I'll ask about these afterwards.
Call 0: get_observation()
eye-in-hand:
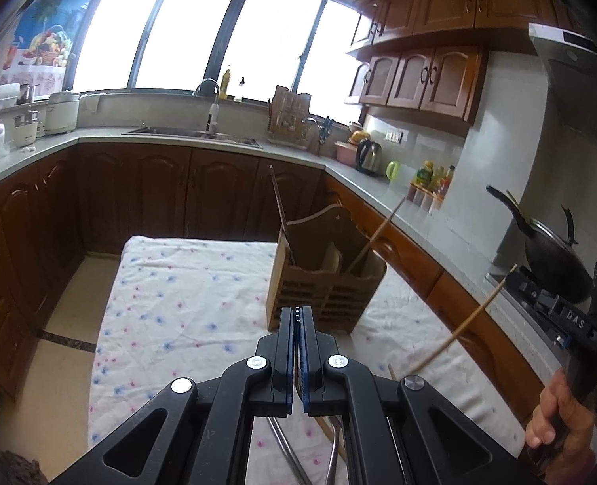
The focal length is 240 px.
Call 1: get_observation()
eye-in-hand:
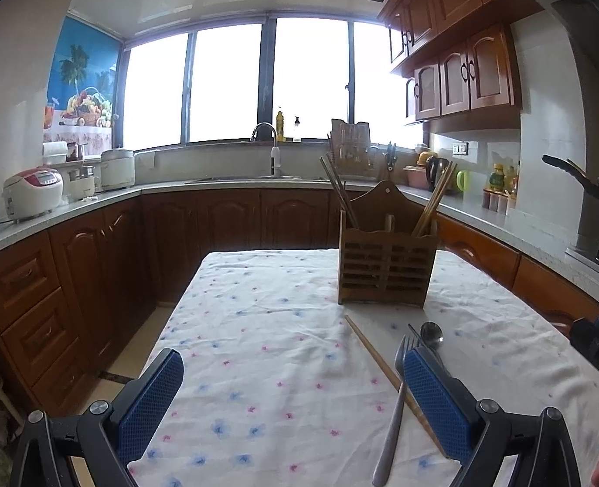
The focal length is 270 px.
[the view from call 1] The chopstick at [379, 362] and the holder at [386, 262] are 15.1 cm apart.
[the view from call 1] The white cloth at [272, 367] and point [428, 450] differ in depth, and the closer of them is point [428, 450].
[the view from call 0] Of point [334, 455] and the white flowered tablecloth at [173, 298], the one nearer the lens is point [334, 455].
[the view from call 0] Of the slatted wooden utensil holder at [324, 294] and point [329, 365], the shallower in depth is point [329, 365].
